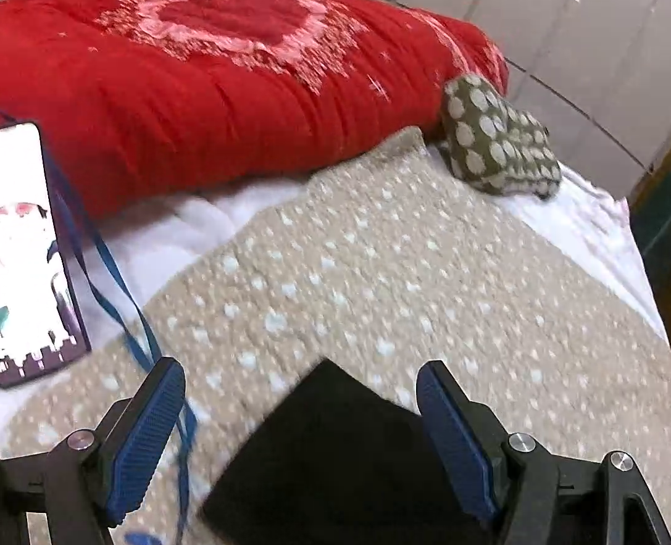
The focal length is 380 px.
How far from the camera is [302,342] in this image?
0.28m

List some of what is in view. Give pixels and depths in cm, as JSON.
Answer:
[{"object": "blue lanyard", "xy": [108, 259], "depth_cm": 23.2}, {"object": "pink floral medallion", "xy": [173, 35], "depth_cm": 38.3}]

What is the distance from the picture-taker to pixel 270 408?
24.3cm

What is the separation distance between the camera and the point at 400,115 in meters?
0.54

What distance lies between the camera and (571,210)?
849 mm

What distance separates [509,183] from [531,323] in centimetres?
33.4

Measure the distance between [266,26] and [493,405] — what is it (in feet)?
1.73

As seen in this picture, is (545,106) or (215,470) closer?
(215,470)

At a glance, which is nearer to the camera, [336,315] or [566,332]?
[336,315]

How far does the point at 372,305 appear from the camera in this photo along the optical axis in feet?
1.12

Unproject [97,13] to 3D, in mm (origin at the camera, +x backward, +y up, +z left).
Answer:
(-369, 375, 327)

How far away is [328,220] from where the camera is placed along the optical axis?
40.9 cm

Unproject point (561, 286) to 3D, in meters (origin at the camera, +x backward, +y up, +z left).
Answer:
(-0.526, -0.021, -0.358)

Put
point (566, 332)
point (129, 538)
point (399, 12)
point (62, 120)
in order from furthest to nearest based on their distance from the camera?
point (399, 12), point (566, 332), point (62, 120), point (129, 538)

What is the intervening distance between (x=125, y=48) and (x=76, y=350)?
286mm

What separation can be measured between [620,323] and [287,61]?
0.67m

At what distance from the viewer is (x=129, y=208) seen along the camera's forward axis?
1.050 feet

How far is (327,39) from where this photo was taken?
47.0 centimetres
